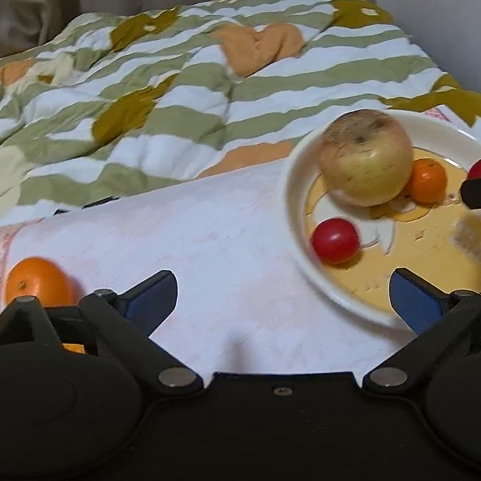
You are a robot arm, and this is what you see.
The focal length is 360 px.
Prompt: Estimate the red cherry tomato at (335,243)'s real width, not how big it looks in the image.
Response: Roughly 31 millimeters.

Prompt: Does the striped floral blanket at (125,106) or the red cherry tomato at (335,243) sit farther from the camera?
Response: That would be the striped floral blanket.

